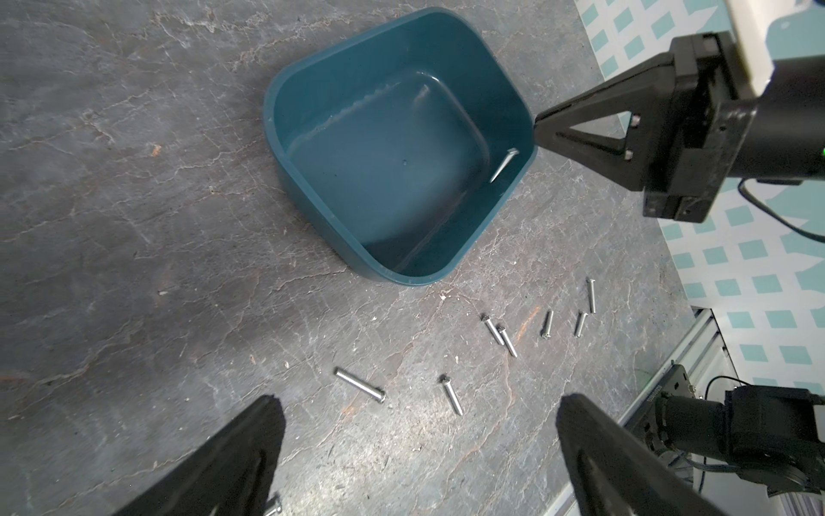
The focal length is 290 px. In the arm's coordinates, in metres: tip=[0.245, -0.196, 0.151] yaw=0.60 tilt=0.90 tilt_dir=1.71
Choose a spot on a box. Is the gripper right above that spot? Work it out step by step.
Box: pixel (321, 90)
Where the gripper would land: (326, 379)
Offset right in the image ~ -0.030 m
Offset up in the image ~ 0.194 m
Image right, in the arm's axes = (cos(yaw), sin(yaw)) = (cos(0.60), sin(0.60)) = (0.825, 0.565)
Image up, in the arm's axes = (-sin(yaw), cos(yaw)) = (-0.565, 0.825)
Move = offset right * image right + offset up * image up = -0.030 * (0.825, 0.565) + 0.194 * (-0.565, 0.825) = (-0.134, 0.143) m
Goal = tip + move = (0.245, -0.196) + (-0.134, 0.143) = (0.111, -0.053) m
Distance to move = sqrt((-0.134)**2 + 0.143**2) = 0.196 m
Lined up (within 0.02 m)? 0.196 >= 0.02, so no
